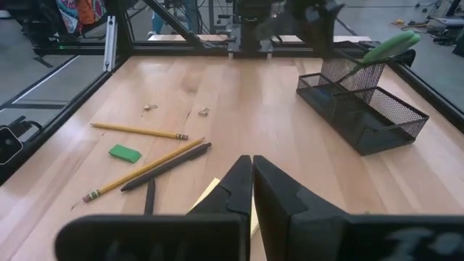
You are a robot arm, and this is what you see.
Query: Which sits nearest the claw tips: the pencil at pixel (177, 136) or the black pen at pixel (191, 155)?
A: the pencil
B: the black pen
Result: B
Query: how far to the block at pixel (125, 153) from the fingertips
A: 6.5in
B: 1.9in
C: 3.5in
D: 12.2in
Result: D
Query: What's the forward offset of the organizer at pixel (346, 109) from the fingertips along the tool axis?
A: 12.3in
B: 6.3in
Result: A
Query: Need the left-right offset of the organizer at pixel (346, 109) wrt the fingertips.
A: left by 7.8in
B: right by 7.8in
Result: B
